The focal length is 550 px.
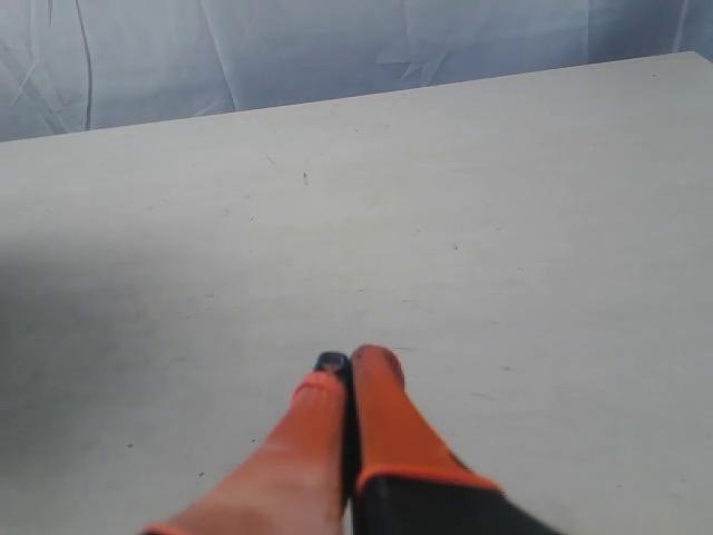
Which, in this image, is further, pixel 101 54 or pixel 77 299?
pixel 101 54

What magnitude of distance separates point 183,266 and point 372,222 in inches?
6.19

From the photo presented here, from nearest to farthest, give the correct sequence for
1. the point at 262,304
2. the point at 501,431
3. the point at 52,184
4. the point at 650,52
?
the point at 501,431 < the point at 262,304 < the point at 52,184 < the point at 650,52

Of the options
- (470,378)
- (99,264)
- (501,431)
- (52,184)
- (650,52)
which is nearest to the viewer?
(501,431)

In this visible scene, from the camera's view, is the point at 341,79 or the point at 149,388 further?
the point at 341,79

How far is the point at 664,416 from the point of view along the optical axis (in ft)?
0.92

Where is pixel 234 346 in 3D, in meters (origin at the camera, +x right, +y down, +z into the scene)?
(-0.080, 0.067, 0.364)

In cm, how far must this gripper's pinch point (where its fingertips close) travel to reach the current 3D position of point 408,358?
21.9

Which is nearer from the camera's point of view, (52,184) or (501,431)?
(501,431)

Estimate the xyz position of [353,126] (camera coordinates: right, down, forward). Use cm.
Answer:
(-0.2, -13.0, 60.1)

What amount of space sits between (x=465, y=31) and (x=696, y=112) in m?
0.29

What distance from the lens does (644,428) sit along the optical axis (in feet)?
0.91

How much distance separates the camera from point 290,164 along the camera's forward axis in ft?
1.82

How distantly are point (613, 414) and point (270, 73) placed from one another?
0.62 meters

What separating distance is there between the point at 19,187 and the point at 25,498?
41.1cm

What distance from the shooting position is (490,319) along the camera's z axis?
34.8cm

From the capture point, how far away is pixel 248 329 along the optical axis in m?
0.37

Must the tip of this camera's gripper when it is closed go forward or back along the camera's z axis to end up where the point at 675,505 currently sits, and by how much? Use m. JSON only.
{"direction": "forward", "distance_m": 0.125}

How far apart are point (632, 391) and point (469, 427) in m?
0.09

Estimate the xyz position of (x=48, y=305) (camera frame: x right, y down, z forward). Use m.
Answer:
(-0.237, 0.047, 0.428)

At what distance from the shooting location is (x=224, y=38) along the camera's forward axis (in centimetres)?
72.6

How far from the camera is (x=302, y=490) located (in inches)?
2.64

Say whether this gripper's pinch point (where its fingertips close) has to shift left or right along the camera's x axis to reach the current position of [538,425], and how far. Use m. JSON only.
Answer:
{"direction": "right", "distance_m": 0.095}

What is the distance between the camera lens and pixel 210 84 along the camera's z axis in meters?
0.77

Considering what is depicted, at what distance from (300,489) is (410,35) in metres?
0.71

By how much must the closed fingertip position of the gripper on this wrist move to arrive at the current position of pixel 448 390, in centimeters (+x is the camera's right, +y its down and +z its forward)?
(5.3, 5.0, 19.1)

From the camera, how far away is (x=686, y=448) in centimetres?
26.5
